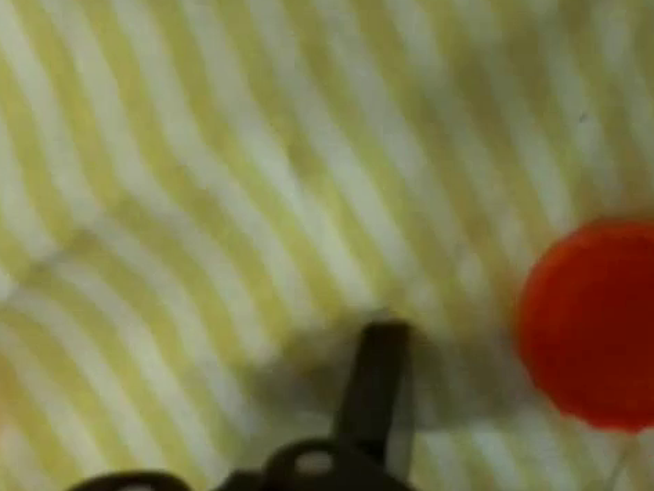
Has the blanket at (468,31) got more than 20 centimetres of space between it and the camera? Answer yes or no. Answer: No.
Depth of the spot at pixel (11,125) from the viewer? A rough figure will do. Don't use digits. Answer: Fourteen centimetres.
please estimate depth for the spot at pixel (91,376)
A rough figure will do. Don't use digits. Answer: Fifteen centimetres.
what is distance between the blanket at (468,31) and the spot at pixel (91,376)
A rough figure will do. Don't use digits. Answer: Seven centimetres.
